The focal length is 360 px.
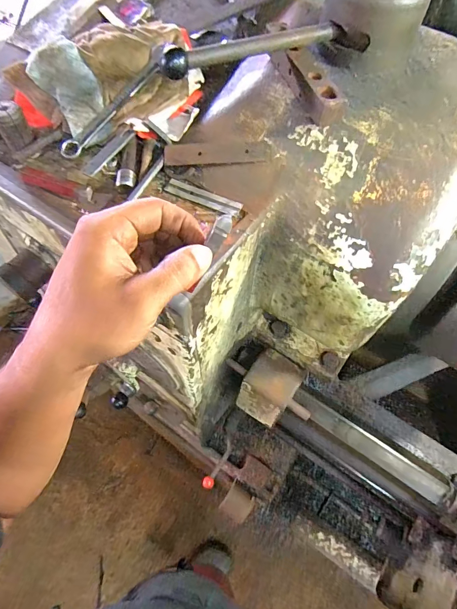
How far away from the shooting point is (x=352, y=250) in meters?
0.36

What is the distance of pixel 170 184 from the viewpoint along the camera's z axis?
1.308 feet

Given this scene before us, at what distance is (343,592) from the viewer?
1145mm

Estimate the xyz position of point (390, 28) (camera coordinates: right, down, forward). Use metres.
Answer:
(0.170, -0.288, 0.373)

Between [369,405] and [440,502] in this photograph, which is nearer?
[440,502]

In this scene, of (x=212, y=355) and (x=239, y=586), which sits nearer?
(x=212, y=355)

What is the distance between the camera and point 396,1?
35.5 centimetres

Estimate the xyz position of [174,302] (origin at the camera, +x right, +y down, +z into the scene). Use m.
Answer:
(-0.051, -0.002, 0.335)

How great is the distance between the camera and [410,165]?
0.35m

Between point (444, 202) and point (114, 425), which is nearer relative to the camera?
point (444, 202)

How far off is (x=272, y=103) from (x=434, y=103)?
0.17m

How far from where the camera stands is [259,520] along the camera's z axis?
127.9cm

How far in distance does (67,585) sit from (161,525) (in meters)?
0.32

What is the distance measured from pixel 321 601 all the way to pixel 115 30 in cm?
153.4

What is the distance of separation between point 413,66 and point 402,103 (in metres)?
0.07

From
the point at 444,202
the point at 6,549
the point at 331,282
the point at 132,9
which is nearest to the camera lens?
the point at 444,202

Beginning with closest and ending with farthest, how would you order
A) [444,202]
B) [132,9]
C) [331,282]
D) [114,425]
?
1. [444,202]
2. [331,282]
3. [132,9]
4. [114,425]

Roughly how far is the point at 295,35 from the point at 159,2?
28.3 cm

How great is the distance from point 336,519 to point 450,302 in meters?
1.10

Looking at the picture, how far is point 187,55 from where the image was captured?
0.34 m

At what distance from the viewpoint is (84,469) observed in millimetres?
1331

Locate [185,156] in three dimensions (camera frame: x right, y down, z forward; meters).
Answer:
(-0.048, -0.163, 0.395)

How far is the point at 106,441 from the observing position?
1394 millimetres
